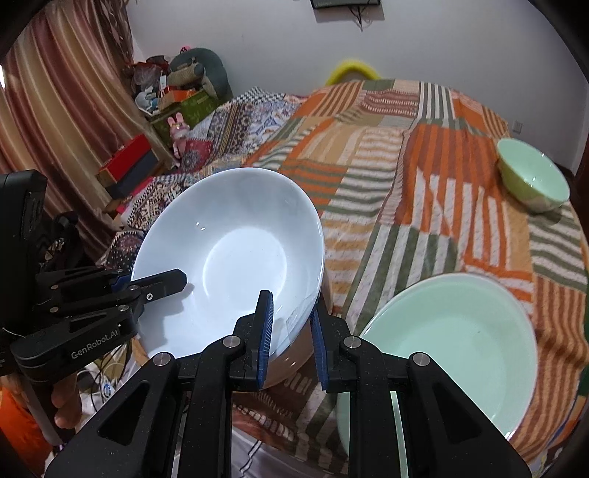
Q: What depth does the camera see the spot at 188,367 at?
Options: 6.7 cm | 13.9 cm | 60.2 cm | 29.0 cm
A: 6.7 cm
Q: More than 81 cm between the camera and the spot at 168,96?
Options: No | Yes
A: Yes
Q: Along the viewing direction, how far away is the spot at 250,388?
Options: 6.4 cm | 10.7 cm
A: 6.4 cm
